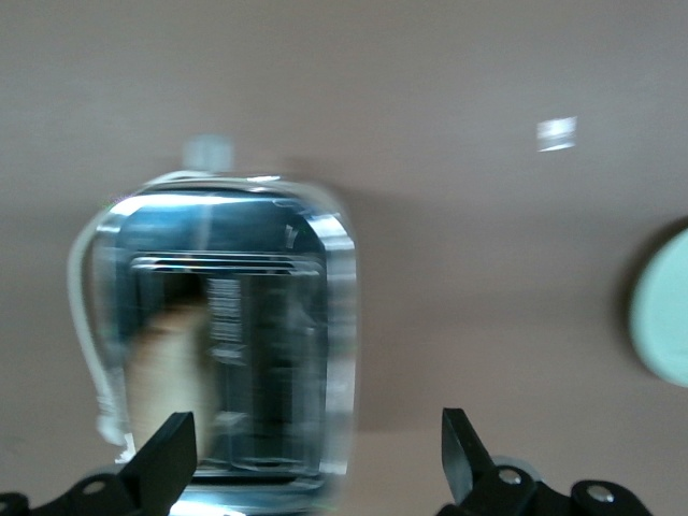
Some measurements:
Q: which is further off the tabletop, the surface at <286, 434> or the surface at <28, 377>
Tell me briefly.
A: The surface at <286, 434> is higher.
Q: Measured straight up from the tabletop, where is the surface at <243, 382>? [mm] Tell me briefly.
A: Its height is 176 millimeters.
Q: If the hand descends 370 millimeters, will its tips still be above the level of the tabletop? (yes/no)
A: no
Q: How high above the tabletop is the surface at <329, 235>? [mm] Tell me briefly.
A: It's 176 millimeters up.
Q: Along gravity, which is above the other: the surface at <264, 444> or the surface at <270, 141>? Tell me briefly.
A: It's the surface at <264, 444>.
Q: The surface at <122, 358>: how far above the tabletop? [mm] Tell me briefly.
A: Its height is 184 millimeters.
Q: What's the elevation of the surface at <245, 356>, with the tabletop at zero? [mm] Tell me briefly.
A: It's 176 millimeters up.
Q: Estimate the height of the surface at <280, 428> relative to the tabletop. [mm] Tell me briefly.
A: Its height is 179 millimeters.
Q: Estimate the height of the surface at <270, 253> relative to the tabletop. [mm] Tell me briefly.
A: Its height is 184 millimeters.
